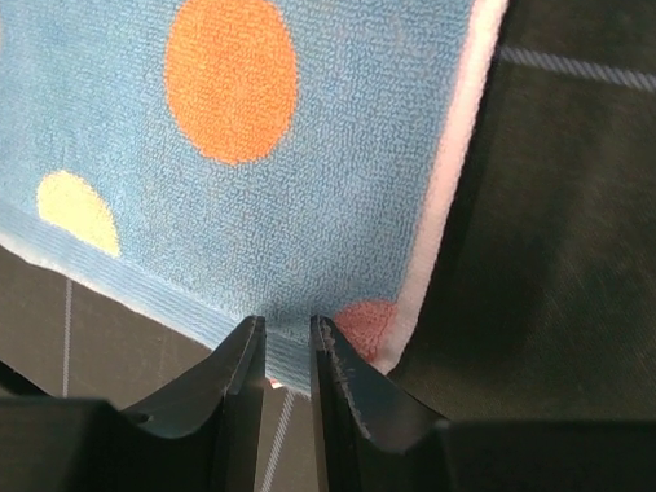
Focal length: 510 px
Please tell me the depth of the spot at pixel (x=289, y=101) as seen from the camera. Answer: Roughly 13.3 centimeters.
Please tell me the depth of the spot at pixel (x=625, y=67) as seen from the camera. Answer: Roughly 10.8 centimeters.
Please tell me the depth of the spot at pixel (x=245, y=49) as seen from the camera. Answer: Roughly 13.5 centimeters.
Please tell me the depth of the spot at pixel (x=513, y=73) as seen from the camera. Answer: Roughly 11.7 centimeters.
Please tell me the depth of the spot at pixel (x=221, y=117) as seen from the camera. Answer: Roughly 14.3 centimeters.
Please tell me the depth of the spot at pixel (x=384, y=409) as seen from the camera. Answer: Roughly 8.1 centimeters.
